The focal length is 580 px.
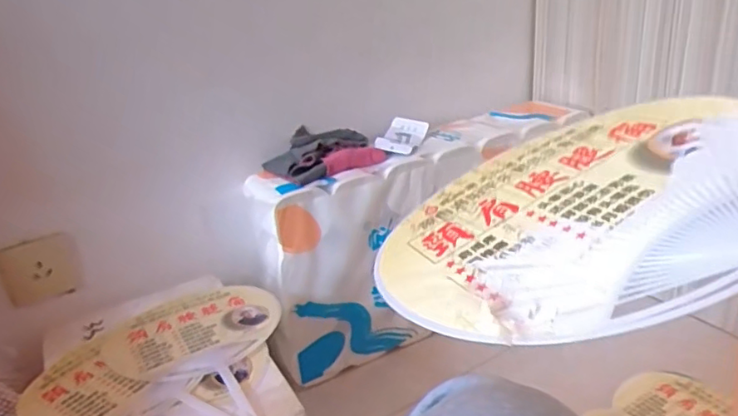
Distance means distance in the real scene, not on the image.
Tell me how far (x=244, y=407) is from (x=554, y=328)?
0.455m

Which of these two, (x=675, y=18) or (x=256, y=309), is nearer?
(x=256, y=309)

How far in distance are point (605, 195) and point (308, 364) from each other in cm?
69.2

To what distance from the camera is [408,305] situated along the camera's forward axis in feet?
0.946

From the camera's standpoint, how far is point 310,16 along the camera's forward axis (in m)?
0.992

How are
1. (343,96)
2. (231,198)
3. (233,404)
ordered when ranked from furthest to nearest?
(343,96), (231,198), (233,404)

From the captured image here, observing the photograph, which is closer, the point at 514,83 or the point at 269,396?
the point at 269,396

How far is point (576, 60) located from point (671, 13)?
194mm

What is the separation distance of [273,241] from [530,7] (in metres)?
0.682

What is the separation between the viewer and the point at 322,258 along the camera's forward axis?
34.16 inches

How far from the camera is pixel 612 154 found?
33.8 centimetres

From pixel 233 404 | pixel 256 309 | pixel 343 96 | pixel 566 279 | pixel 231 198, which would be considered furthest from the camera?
pixel 343 96

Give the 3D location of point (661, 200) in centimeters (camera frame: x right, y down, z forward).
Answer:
(14.1, -0.3, 28.1)

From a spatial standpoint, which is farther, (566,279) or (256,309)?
(256,309)

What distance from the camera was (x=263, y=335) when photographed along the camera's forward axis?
0.732 m

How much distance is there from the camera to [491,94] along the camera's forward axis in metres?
1.197

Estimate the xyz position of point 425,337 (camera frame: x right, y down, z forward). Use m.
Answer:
(0.096, 0.221, 0.994)

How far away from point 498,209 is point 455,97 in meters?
0.889

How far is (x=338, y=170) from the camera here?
86.4cm

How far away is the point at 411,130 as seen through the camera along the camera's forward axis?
38.74 inches

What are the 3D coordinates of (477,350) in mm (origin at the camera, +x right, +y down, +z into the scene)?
(184, 242, 989)

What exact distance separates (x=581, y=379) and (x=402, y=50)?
0.676 meters

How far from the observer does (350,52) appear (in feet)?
3.498
